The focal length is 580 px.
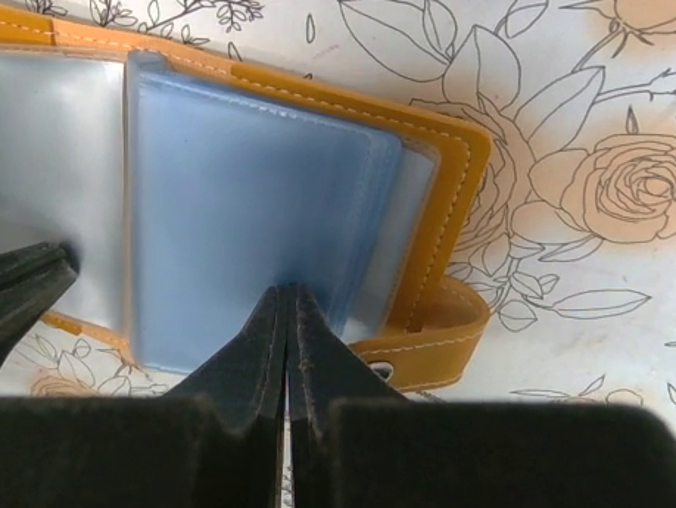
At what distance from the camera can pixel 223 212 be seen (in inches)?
5.44

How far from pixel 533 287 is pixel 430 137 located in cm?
4.8

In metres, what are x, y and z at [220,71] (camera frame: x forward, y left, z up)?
(0.128, 0.027, 0.041)

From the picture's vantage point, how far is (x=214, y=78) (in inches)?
5.02

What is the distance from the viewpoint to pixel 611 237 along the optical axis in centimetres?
13.2

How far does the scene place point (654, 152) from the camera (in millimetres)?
119

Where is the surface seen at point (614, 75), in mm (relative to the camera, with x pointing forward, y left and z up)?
(113, -53, 34)

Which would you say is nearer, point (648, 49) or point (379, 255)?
point (648, 49)

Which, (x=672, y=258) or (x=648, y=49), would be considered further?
(x=672, y=258)

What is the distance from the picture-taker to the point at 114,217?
15.3 cm

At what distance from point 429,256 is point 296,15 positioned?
0.203ft

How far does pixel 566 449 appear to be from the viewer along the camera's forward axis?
34 millimetres

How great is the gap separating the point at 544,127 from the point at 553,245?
0.095 feet

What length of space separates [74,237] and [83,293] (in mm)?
21

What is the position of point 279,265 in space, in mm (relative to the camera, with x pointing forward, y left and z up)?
(143, 15, -3)

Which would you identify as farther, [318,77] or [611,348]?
[611,348]

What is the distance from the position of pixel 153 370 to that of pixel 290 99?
0.334ft

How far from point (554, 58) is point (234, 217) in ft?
0.253

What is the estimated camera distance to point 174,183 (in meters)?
0.136

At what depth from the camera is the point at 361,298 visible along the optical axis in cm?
14.5

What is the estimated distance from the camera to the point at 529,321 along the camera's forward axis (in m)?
0.149
